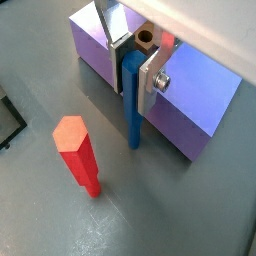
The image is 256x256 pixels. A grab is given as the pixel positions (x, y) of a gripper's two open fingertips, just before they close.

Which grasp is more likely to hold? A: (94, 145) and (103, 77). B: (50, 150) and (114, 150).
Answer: B

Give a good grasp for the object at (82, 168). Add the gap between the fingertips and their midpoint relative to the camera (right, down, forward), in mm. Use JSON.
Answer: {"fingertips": [[56, 178], [104, 141]], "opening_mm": 43, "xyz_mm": [-35, 19, 125]}

